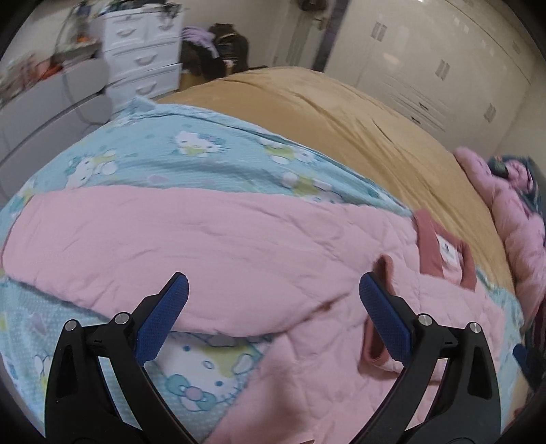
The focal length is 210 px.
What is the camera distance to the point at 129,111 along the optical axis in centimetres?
38.6

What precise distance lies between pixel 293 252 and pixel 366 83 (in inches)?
95.06

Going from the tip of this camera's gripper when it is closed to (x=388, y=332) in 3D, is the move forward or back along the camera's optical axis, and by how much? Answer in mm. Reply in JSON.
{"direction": "back", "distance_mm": 59}

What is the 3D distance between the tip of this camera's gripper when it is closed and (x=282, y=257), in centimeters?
7.1

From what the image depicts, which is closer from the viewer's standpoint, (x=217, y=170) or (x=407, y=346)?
(x=407, y=346)

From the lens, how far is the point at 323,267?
0.21 meters

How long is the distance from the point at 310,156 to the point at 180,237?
0.979 feet

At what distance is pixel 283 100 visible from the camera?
592 mm

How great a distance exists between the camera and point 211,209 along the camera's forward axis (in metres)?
0.23

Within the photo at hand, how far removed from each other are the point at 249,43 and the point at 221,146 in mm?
2567

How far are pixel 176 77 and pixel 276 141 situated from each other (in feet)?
3.83

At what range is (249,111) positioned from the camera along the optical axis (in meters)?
0.48

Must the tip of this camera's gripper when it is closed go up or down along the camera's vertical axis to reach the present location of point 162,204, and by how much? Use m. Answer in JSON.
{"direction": "up", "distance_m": 0.050}

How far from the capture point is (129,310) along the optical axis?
13.9cm

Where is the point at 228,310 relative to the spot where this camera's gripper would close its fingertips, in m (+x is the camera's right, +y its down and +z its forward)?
(-0.036, 0.040, 0.024)

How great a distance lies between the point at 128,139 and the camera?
0.31 meters

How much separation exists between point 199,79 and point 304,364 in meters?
1.53

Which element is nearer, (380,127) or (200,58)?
(380,127)

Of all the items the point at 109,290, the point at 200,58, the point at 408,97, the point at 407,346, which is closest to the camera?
the point at 407,346

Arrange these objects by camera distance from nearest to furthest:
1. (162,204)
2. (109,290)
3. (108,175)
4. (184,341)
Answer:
1. (109,290)
2. (184,341)
3. (162,204)
4. (108,175)

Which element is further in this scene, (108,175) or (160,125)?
(160,125)

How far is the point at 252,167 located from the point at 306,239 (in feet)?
0.52

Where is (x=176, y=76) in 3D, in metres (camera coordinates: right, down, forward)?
(-0.624, -0.914, 1.037)

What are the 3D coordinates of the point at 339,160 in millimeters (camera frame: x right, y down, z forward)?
(145, -125, 437)

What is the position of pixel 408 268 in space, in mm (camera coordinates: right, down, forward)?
(201, 75, 258)

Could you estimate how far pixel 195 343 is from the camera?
0.17 m

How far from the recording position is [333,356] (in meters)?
0.17
